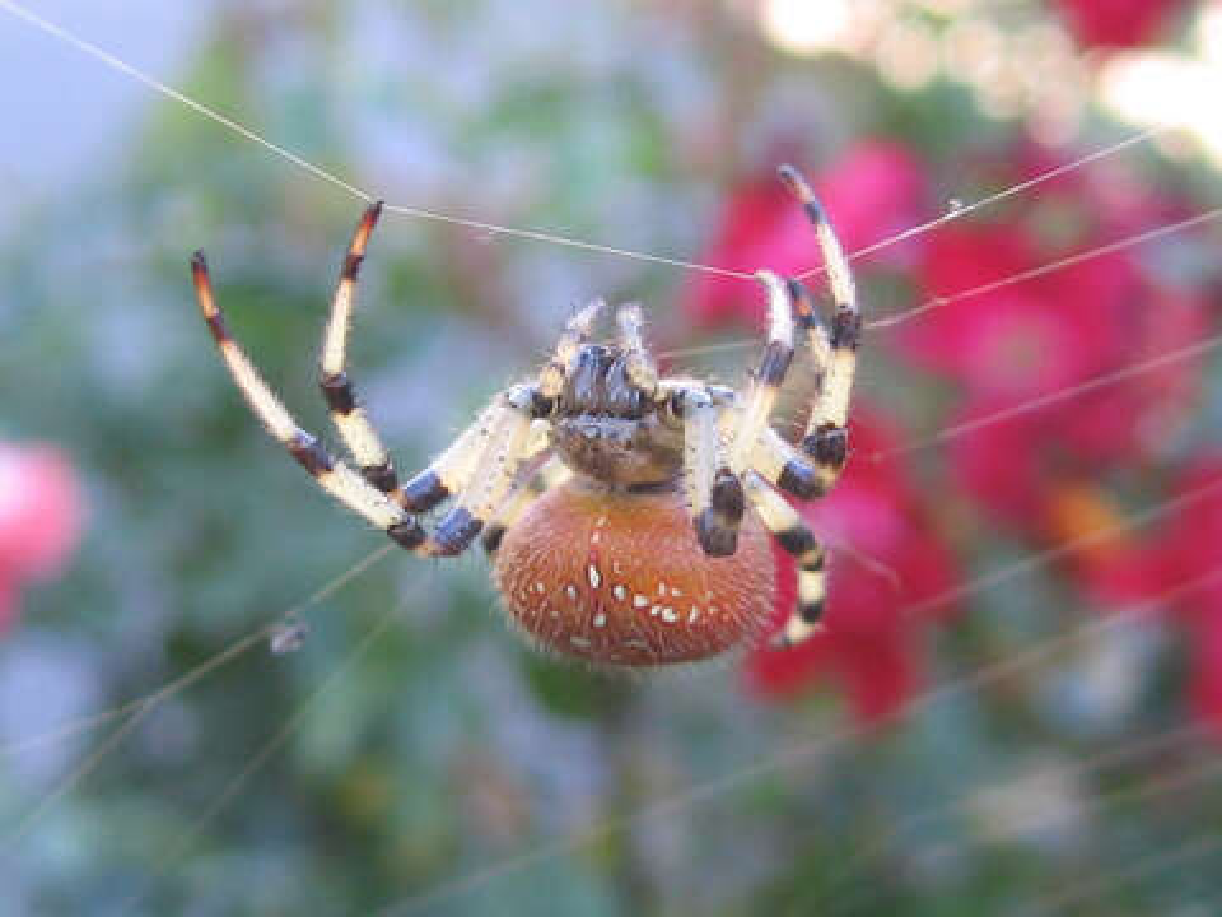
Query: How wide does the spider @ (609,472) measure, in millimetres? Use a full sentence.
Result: From the image, the width of the spider @ (609,472) is estimated at 27 mm.
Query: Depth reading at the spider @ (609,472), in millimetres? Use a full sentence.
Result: Relative to the camera, the spider @ (609,472) sits at a depth of 122 mm.
